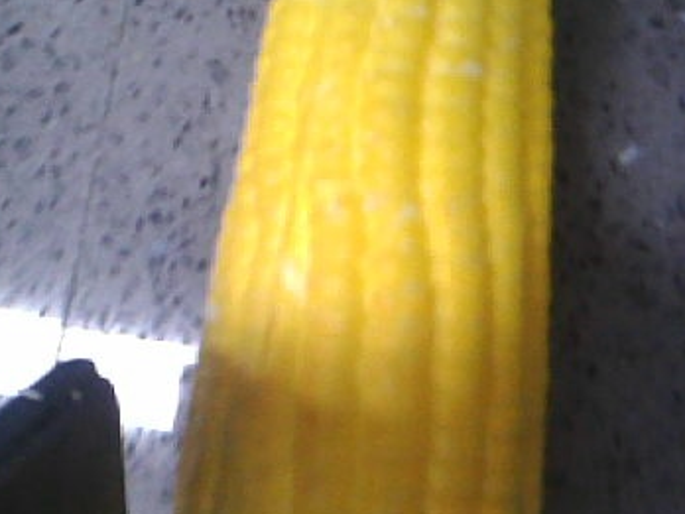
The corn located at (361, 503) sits 1.3 cm from the gripper's fingertips.
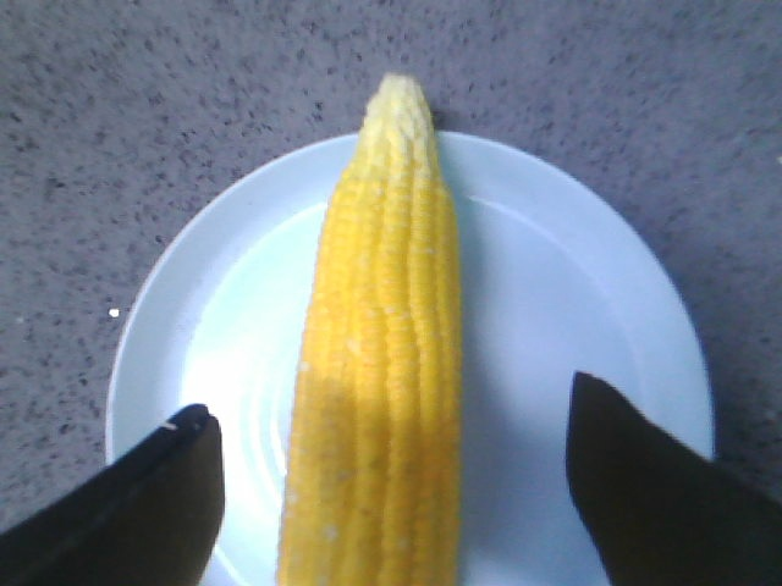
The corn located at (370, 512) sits 4.9 cm from the gripper's fingertips.
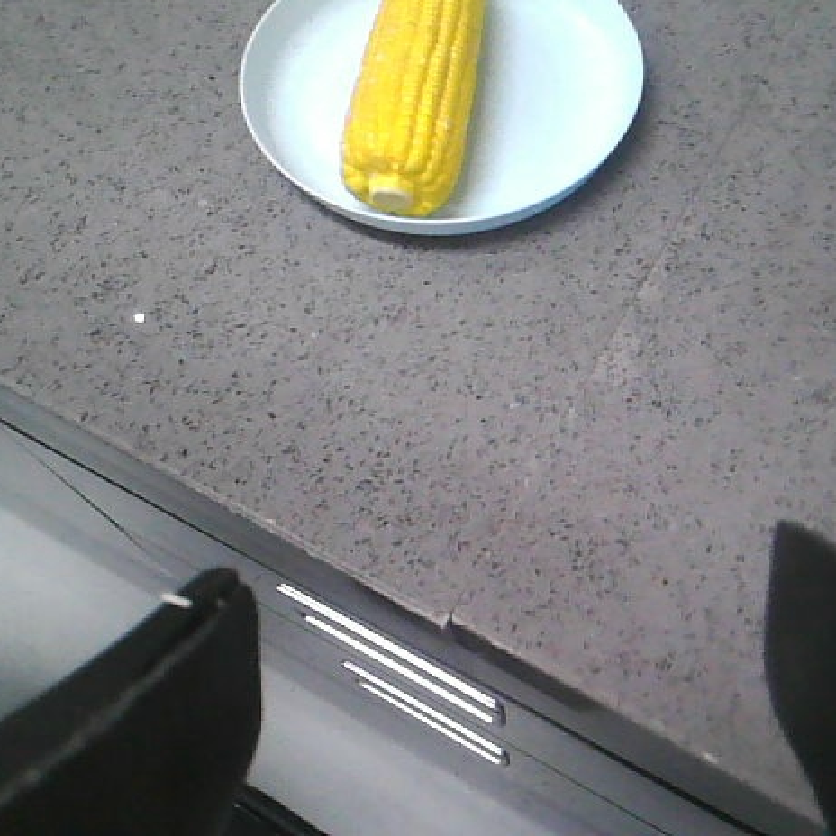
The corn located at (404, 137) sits 27.5 cm from the gripper's fingertips.
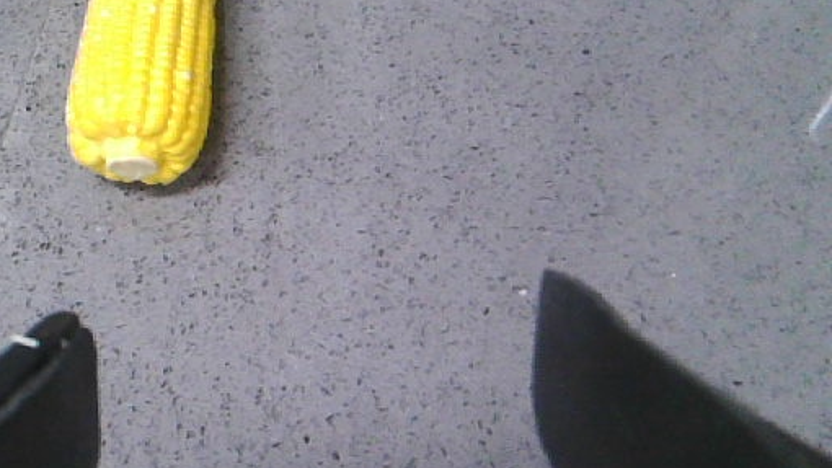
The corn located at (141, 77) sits 18.6 cm from the gripper's fingertips.
